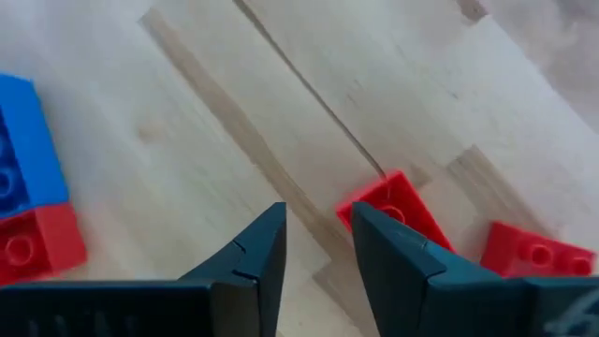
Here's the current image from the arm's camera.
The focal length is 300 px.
<question>What's the camera's distance to the point at (48,61)? Use centimetres. Answer in JSON.</question>
<answer>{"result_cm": 16.1}</answer>
<question>How far is the point at (482,197) from me, looking through this camera? Use centimetres. Answer in JSON.</question>
<answer>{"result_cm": 14.3}</answer>
<question>Range to the point at (102,56)? Use centimetres. Answer in JSON.</question>
<answer>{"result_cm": 15.9}</answer>
<question>How long would a straight line from the point at (482,197) to the point at (313,161) be? Use centimetres. Answer in JSON.</question>
<answer>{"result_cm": 8.2}</answer>
